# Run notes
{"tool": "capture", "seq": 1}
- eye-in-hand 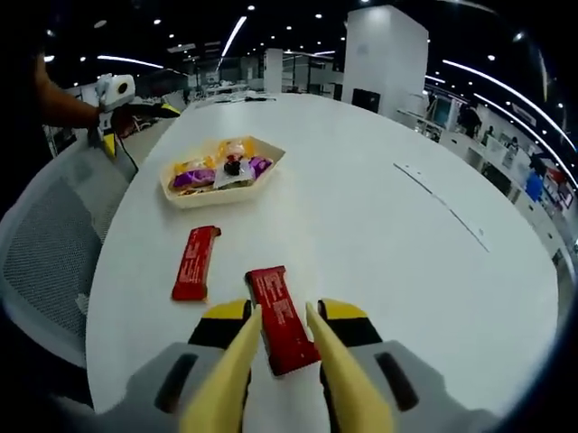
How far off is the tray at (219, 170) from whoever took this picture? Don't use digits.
Two hundred eighty-five millimetres
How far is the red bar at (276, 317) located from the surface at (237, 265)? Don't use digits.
Sixty-nine millimetres
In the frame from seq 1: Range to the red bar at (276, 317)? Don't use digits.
One hundred thirty-two millimetres
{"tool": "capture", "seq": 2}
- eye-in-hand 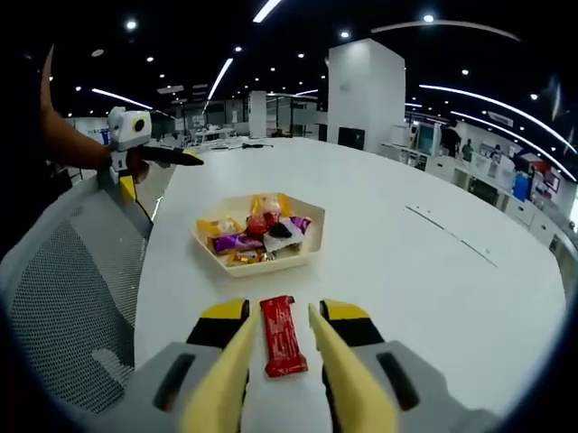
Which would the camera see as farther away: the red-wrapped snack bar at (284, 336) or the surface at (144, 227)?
The surface at (144, 227)
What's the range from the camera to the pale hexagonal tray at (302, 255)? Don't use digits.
Two hundred twenty-one millimetres
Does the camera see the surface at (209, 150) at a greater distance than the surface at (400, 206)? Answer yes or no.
Yes
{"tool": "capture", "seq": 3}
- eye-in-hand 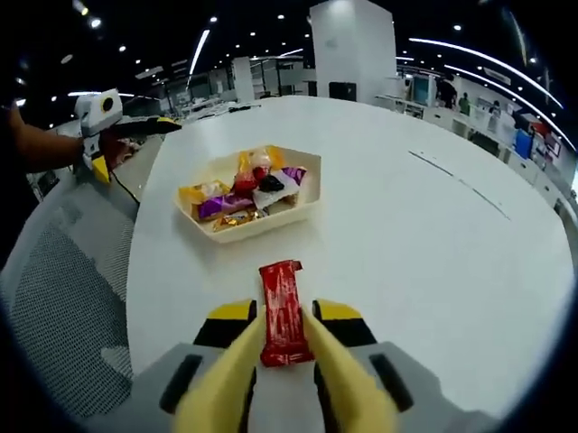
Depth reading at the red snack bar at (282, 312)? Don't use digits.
One hundred twenty-four millimetres
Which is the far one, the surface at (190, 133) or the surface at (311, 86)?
The surface at (311, 86)
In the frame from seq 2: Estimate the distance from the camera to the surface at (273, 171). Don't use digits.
Six hundred fifty millimetres
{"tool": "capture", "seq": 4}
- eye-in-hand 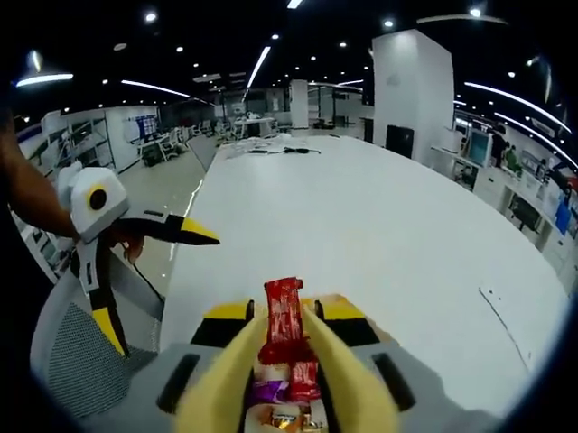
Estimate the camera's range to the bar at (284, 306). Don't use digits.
One hundred twenty-eight millimetres
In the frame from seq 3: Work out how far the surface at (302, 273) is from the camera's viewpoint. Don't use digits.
One hundred sixty-seven millimetres
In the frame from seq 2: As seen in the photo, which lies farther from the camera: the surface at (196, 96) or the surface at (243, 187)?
The surface at (196, 96)
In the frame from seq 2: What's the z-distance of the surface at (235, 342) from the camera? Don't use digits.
Sixty-three millimetres
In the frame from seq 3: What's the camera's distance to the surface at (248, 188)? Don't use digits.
Two hundred twenty-eight millimetres
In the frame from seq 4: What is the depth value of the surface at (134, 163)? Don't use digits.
Four thousand five hundred sixty-three millimetres
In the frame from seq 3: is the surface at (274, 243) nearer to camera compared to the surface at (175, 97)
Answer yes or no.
Yes
